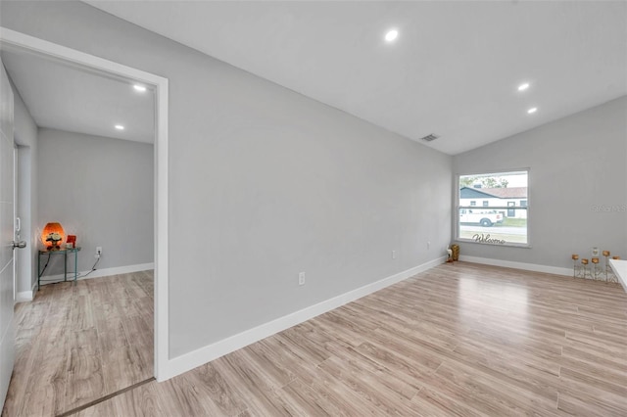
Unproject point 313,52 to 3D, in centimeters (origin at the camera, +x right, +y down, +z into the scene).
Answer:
(0, -129, 217)

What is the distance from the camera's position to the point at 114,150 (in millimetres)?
4516

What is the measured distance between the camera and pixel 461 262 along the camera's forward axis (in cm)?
562

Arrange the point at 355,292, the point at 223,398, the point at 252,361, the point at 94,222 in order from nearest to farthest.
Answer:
the point at 223,398 < the point at 252,361 < the point at 355,292 < the point at 94,222

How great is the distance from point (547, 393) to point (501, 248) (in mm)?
4369

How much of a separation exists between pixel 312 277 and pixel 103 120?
3617 millimetres

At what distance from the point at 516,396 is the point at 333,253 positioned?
6.21ft

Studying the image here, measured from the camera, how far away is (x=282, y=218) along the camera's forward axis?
2.56 meters

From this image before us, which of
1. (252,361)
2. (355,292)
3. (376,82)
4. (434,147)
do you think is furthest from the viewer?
(434,147)

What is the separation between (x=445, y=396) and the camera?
1.66 meters

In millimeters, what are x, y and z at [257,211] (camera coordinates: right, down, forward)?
(-507, 31, 2359)

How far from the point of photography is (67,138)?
4066 millimetres

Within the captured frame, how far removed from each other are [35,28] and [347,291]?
131 inches

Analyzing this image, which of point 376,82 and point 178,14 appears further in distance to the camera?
point 376,82

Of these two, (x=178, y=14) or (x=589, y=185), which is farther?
(x=589, y=185)

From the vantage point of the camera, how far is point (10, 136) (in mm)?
1778

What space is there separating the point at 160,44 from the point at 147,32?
89 mm

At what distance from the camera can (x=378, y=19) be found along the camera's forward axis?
1936 millimetres

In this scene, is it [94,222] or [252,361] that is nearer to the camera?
[252,361]

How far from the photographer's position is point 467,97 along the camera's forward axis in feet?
11.1

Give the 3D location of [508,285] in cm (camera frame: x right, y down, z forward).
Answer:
(301, 119, 404)

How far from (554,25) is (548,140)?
327 centimetres

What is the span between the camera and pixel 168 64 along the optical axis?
1.85m
